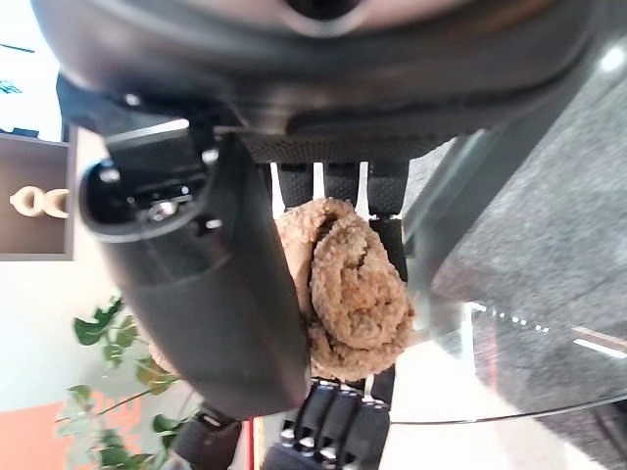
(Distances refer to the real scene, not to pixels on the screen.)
the spot at pixel (480, 365) → the spot at pixel (608, 293) length = 26.8 centimeters
the spot at pixel (506, 403) or the spot at pixel (591, 314) nearer camera = The spot at pixel (591, 314)
lens-to-spot at pixel (450, 47) distance = 4.4 centimeters
which farther the spot at pixel (608, 293) vs the spot at pixel (480, 365) = The spot at pixel (480, 365)
